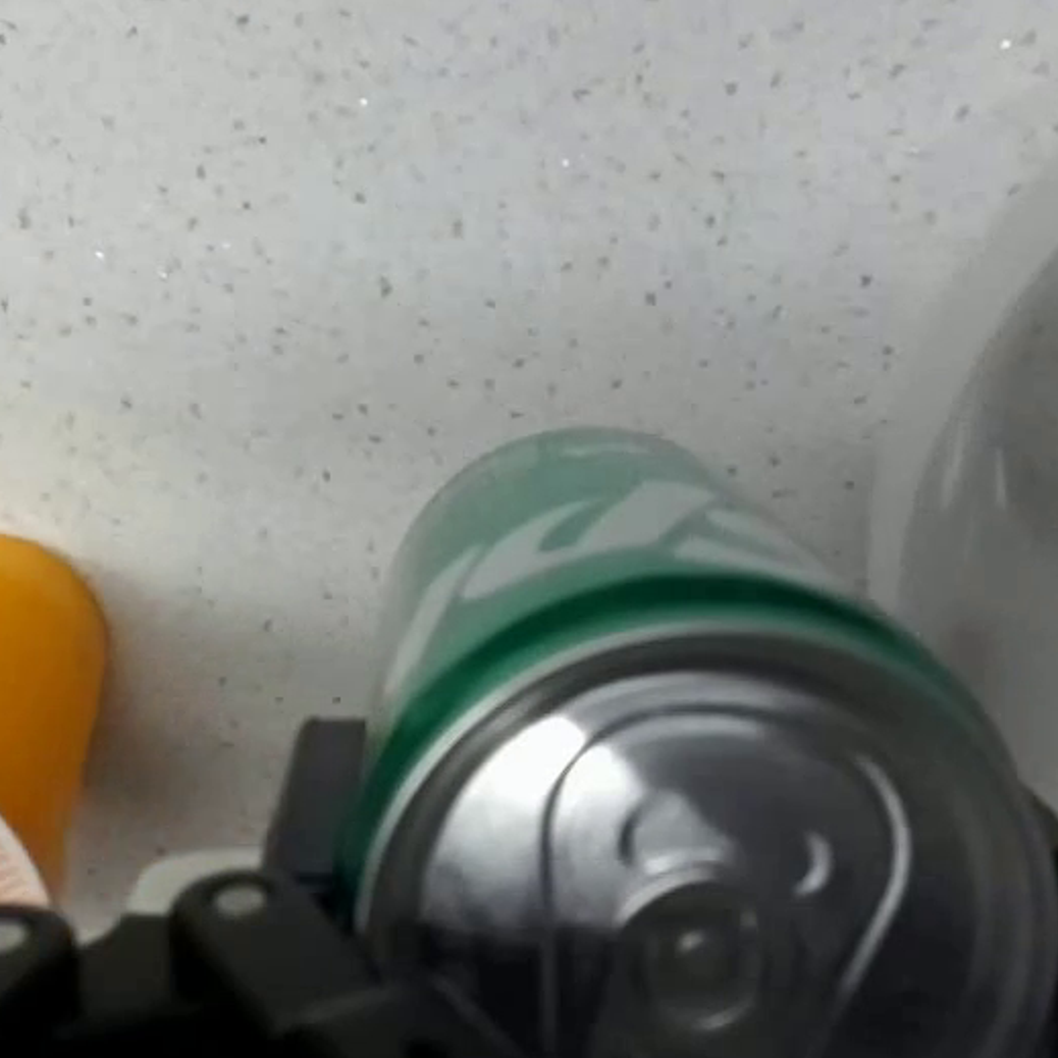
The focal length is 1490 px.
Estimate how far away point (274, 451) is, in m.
0.35
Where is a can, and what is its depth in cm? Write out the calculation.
Location: (700, 838)
Edges: (372, 733), (1043, 835)
Size in the image = sqrt((1043 - 372)^2 + (835 - 733)^2) = 679 px
Real size ≈ 5.7 cm
Distance from the camera = focal length * real size / size in the image = 1490 * 5.7 / 679 = 12.5 cm
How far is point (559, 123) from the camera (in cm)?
31.5
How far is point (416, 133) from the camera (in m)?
0.32
